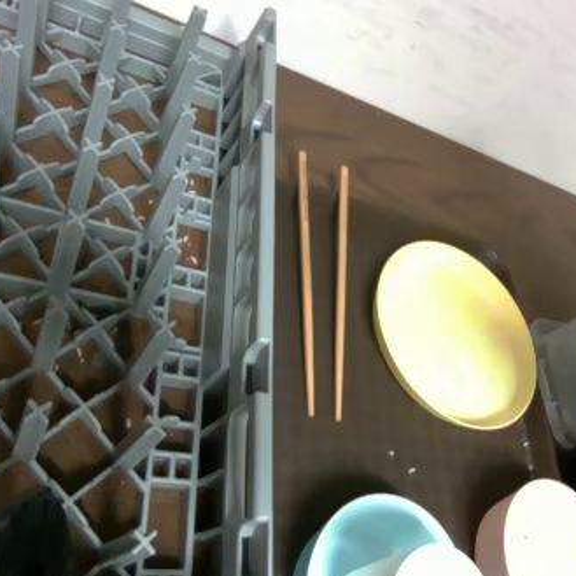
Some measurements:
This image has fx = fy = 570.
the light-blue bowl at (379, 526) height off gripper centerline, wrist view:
Down 219 mm.
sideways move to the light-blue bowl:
Right 40 mm.
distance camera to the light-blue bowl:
377 mm.
